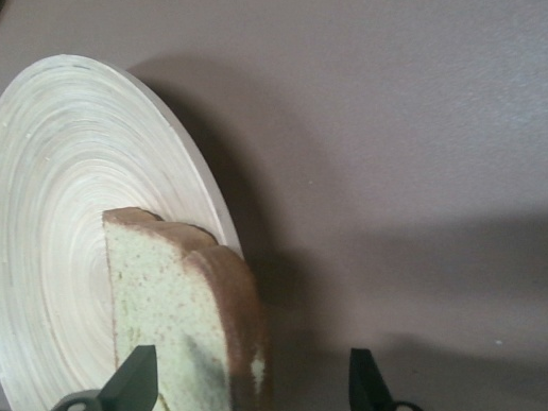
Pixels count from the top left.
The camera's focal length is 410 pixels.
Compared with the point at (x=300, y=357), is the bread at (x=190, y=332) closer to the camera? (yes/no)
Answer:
Yes
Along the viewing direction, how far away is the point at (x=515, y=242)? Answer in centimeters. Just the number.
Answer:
14.6
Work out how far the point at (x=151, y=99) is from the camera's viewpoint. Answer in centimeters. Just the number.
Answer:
19.8
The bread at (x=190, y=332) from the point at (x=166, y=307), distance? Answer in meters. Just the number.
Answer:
0.022
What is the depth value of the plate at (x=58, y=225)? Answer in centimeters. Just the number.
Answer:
31.8
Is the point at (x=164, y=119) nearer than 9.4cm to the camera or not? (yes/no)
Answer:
No
